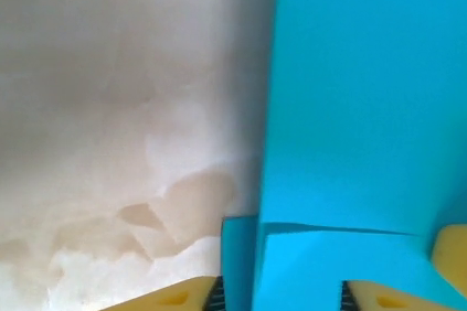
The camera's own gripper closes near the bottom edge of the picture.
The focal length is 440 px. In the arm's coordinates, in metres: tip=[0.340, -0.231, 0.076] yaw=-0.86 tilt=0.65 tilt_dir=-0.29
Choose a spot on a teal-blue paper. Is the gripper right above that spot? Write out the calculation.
Teal-blue paper: pixel (423, 77)
Spot straight below the gripper: (181, 223)
Gap right in the picture ~ 0.067 m
Gap up in the picture ~ 0.049 m
Picture right, in the arm's axes = (cos(yaw), sin(yaw)) = (cos(-0.86), sin(-0.86)) = (0.652, -0.758)
Picture up, in the arm's axes = (-sin(yaw), cos(yaw)) = (0.758, 0.652)
Move = gap right * picture right + gap up * picture up = 0.067 * (0.652, -0.758) + 0.049 * (0.758, 0.652) = (0.081, -0.019) m
New position = tip + move = (0.340, -0.231) + (0.081, -0.019) = (0.421, -0.250) m
Length of the move = sqrt(0.081**2 + (-0.019)**2) = 0.083 m
Lined up (within 0.02 m)? 0.083 >= 0.02, so no
